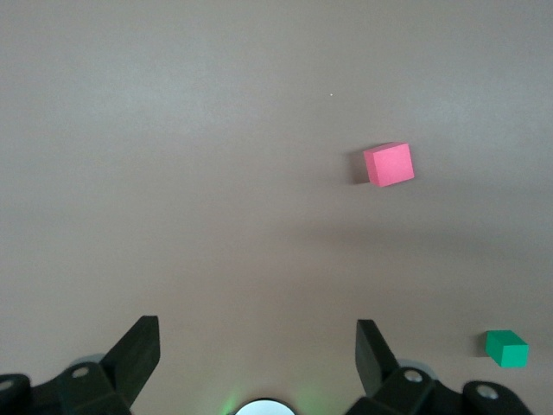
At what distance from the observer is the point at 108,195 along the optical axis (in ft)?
2.033

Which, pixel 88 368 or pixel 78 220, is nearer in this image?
pixel 88 368

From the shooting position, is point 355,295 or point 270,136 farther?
point 355,295

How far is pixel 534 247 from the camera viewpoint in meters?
0.647

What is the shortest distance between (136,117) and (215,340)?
460 millimetres

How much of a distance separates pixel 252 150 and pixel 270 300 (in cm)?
29.7

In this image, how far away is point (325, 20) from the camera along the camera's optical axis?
0.555 metres

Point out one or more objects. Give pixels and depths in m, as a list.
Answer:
- green cube [506,348]: 0.643 m
- red cube [388,164]: 0.551 m

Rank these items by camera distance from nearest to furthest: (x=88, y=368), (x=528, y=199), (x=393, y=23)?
1. (x=88, y=368)
2. (x=393, y=23)
3. (x=528, y=199)

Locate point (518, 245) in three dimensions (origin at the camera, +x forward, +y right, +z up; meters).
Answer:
(0.646, 0.465, -0.066)

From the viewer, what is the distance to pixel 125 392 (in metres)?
0.127

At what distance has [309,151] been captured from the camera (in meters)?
0.604

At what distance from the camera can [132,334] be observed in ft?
0.430

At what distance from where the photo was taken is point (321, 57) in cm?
56.8

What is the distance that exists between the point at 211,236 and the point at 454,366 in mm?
580

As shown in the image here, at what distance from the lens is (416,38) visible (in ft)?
1.842

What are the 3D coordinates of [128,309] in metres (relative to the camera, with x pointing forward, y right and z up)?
(0.672, -0.304, -0.197)

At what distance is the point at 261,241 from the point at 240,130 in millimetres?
209
